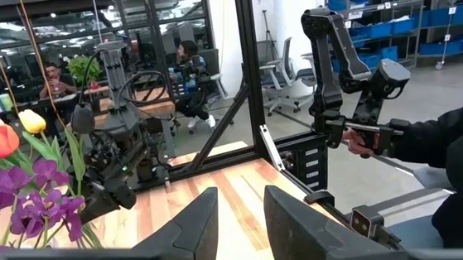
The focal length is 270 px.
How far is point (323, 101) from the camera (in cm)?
84.4
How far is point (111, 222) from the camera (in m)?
0.666
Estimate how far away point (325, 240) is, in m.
0.063
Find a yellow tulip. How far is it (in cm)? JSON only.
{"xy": [33, 122], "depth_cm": 50.3}
